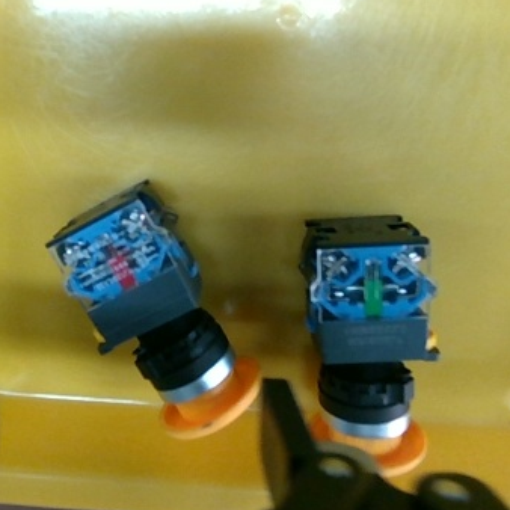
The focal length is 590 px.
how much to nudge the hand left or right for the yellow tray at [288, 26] right: 4.9 cm
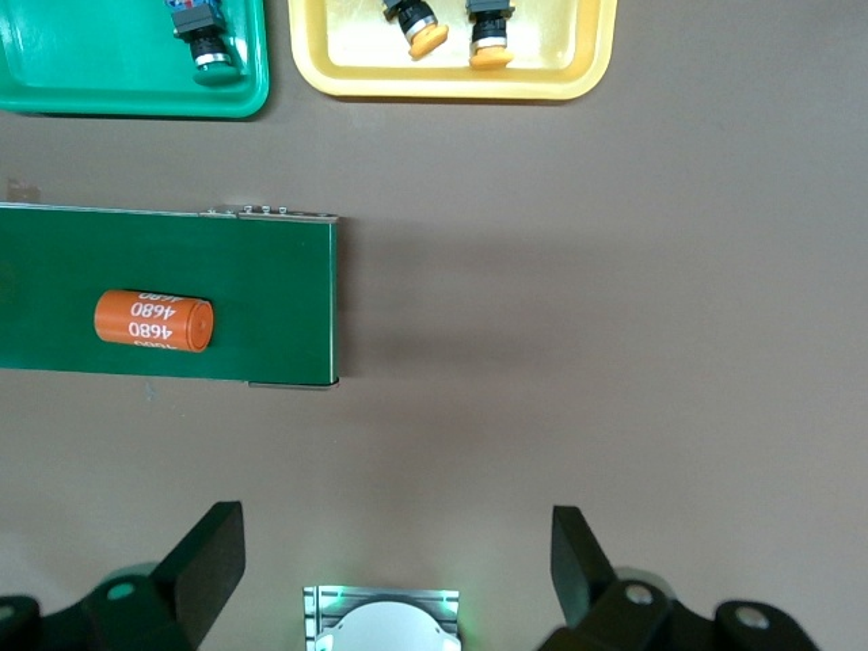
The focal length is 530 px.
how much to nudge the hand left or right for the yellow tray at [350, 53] left: 6.2 cm
